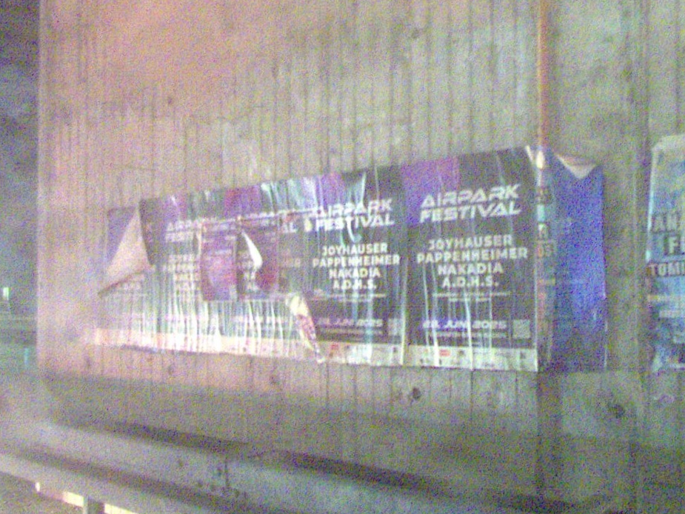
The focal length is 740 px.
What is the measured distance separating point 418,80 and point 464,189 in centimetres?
52

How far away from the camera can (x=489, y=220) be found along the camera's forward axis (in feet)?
9.41

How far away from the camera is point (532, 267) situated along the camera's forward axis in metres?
2.78

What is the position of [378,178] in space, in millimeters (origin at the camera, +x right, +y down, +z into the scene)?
(158, -326, 3215)

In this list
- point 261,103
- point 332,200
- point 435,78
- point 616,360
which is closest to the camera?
point 616,360

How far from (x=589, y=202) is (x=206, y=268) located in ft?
6.62

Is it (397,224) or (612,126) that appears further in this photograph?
(397,224)

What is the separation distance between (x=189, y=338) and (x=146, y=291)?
19.4 inches

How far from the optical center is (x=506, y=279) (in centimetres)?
283

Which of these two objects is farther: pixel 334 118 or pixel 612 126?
pixel 334 118

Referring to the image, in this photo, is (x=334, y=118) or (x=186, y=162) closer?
(x=334, y=118)

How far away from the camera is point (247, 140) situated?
382 cm

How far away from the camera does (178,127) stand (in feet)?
13.5

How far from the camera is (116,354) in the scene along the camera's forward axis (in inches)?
175

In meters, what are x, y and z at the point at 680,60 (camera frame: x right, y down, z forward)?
(1.12, -0.63, 2.49)

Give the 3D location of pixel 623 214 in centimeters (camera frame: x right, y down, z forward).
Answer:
(99, -15, 263)

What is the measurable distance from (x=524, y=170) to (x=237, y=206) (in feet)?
5.26

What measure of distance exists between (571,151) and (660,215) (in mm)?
426

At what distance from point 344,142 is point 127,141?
5.43ft

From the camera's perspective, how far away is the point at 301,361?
3.47 meters

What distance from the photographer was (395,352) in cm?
314

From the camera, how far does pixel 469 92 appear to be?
9.77ft

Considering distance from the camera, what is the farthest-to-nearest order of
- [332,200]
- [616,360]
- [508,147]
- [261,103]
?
[261,103], [332,200], [508,147], [616,360]
